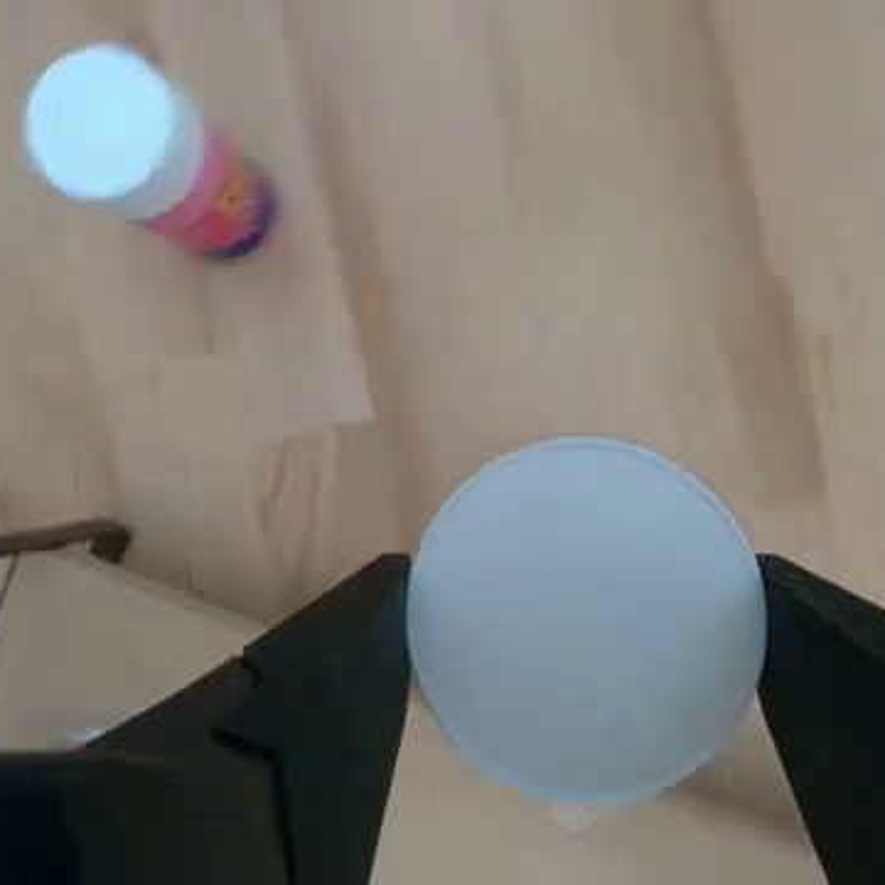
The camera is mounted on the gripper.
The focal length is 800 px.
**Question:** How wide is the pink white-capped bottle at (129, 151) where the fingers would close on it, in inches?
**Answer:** 1.4 in.

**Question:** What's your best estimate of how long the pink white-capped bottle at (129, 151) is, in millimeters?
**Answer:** 78 mm.

